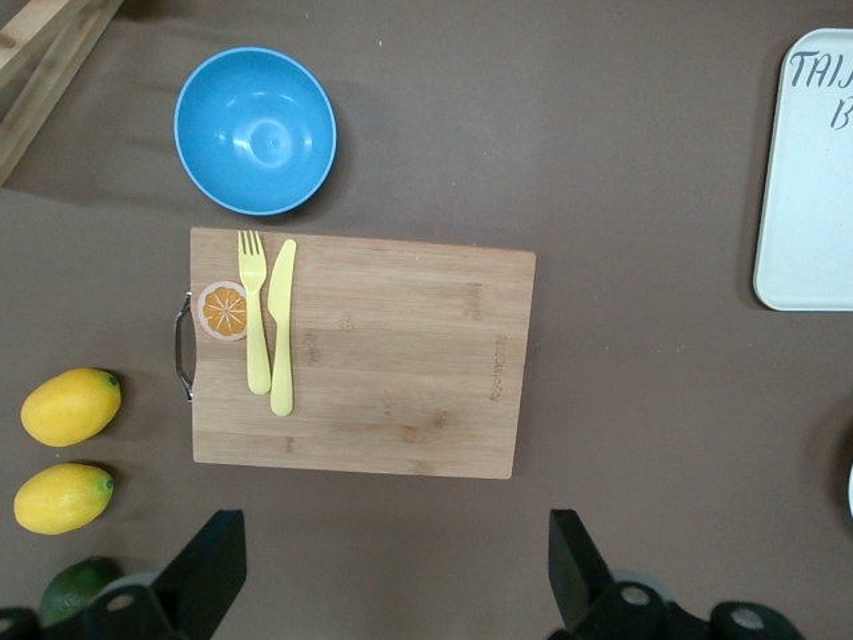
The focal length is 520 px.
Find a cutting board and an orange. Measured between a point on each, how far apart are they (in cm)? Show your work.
Cutting board: at (409, 330), depth ≈ 50.7 cm
Orange: at (223, 299), depth ≈ 49.0 cm
Gap in the image plane ≈ 17.9 cm
Depth gap = 50.7 - 49.0 = 1.7 cm
Distance = sqrt(gap in the image plane^2 + depth gap^2) = sqrt(17.9^2 + 1.7^2) = 18.0 cm
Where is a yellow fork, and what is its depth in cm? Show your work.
Position in the image: (253, 260)
Edges: (251, 230), (257, 393)
Size in the image = sqrt((257 - 251)^2 + (393 - 230)^2) = 163 px
Actual size ≈ 15.7 cm
Distance from the camera = focal length * actual size / size in the image = 520 * 15.7 / 163 = 50.1 cm
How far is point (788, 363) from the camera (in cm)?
54.7
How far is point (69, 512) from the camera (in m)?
0.484
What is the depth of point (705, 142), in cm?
50.1
